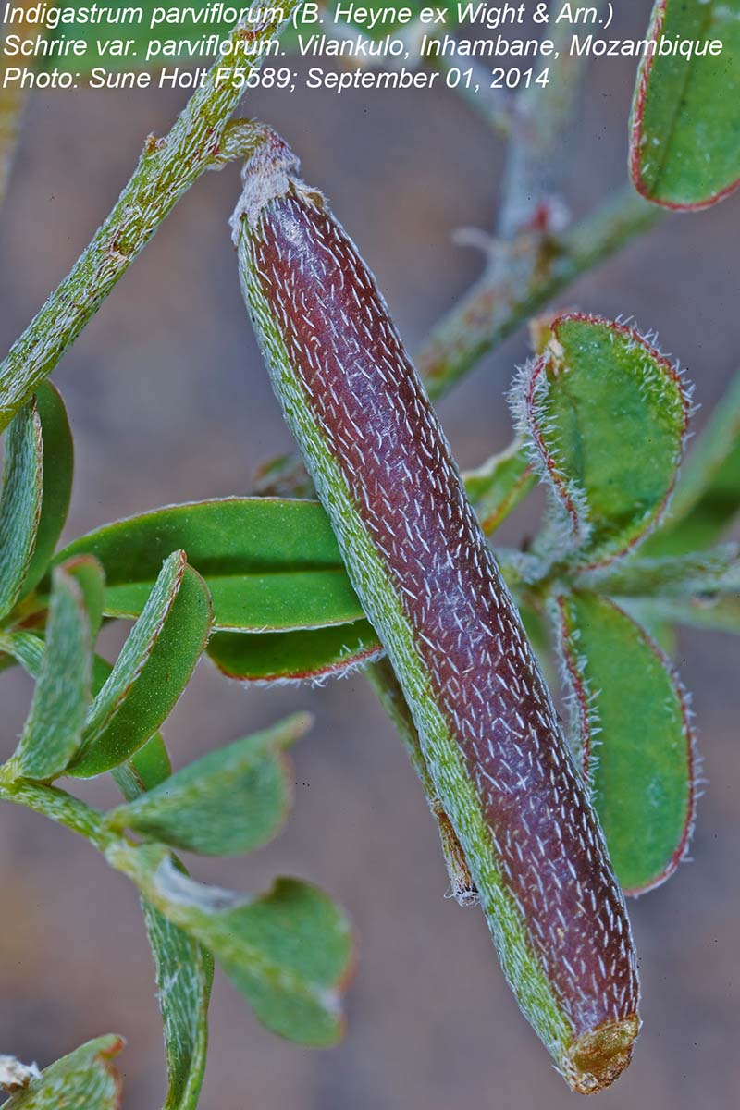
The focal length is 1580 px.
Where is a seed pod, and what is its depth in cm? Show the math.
Pixel: (438, 621)
Edge pixels: (259, 154), (618, 1073)
Apparent size = √((618 - 259)² + (1073 - 154)²) = 987 px
Real size ≈ 1.9 cm
Distance from the camera = focal length · real size / apparent size = 1580 · 1.9 / 987 = 3.0 cm
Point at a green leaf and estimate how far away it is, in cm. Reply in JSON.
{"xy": [233, 561], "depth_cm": 3.4}
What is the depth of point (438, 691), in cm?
3.1
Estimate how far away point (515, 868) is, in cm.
3.0
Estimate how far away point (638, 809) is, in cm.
3.7
